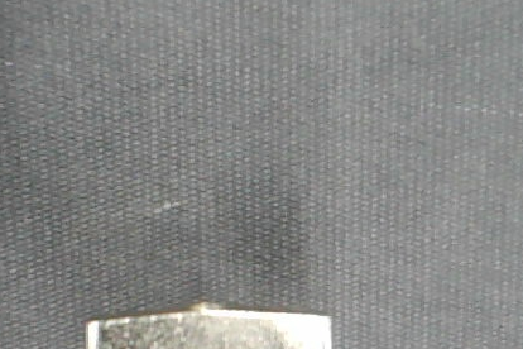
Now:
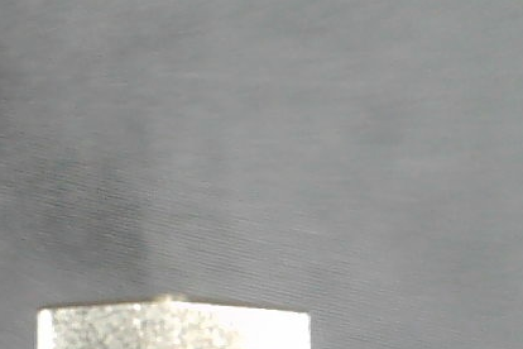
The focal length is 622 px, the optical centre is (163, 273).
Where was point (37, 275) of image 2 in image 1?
out of view
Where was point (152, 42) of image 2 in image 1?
[412, 42]
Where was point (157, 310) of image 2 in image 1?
moved
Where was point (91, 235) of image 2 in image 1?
hidden
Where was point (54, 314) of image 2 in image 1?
moved
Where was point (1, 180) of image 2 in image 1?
[172, 241]
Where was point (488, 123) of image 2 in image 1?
out of view
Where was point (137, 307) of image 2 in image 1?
moved
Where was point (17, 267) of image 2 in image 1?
out of view
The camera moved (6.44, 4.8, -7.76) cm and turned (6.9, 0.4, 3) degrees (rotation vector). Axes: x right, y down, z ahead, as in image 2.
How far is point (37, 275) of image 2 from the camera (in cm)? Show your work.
Match in image 1: out of view, so can't triangulate
Depth ≈ 24.6 cm
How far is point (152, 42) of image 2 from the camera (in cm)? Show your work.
Match in image 1: (412, 42)
Lens distortion: small
With the camera's turn undone = (412, 42) rotated by (-6.9, -0.4, -3) degrees = (388, 113)
Shift in x = 388 - 152 = 236 px
Pixels from centre = 388 - 163 = 225 px
Depth = (focal length · move right - pixels from centre · move ahead) / shift = (622 · 6.44 - 225 · (-7.76)) / 236 = (4005.68 - (-1746)) / 236 = 5751.68 / 236 = 24.4 cm
